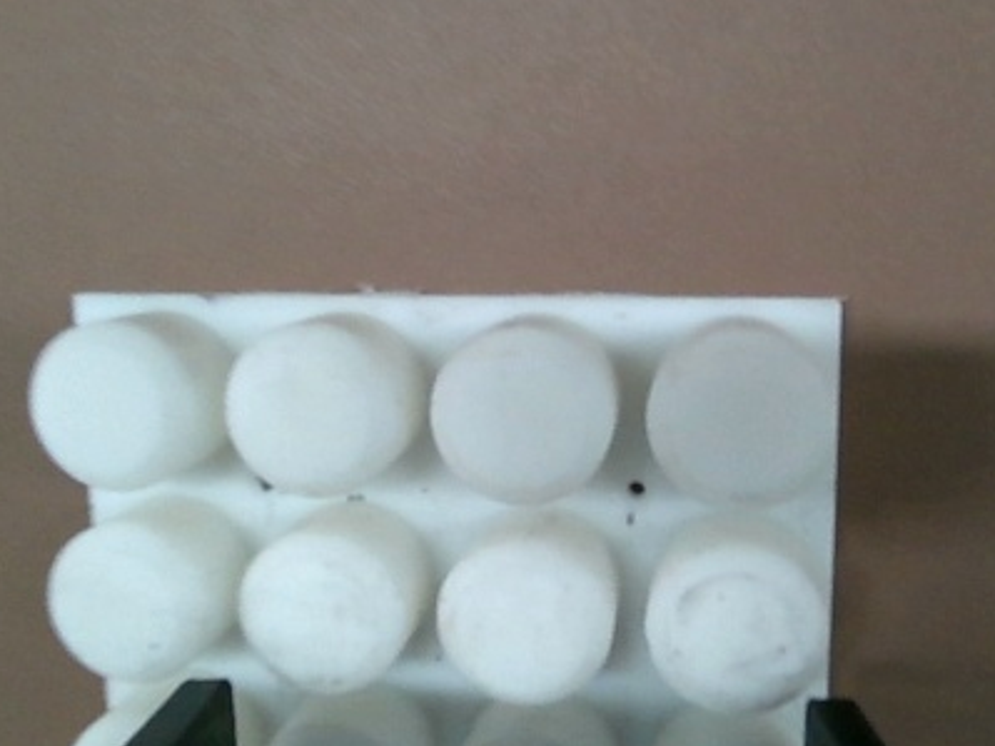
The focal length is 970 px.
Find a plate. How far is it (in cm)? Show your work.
Location: (447, 412)
Endpoints: (53, 622), (829, 622)
Size in pixels = 829 - 53 = 776 px
Actual size ~ 10.6 cm
Depth = focal length * actual size / size in pixels = 970 * 10.6 / 776 = 13.2 cm
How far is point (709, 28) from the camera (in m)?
0.153
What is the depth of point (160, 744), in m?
0.127
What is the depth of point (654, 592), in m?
0.127
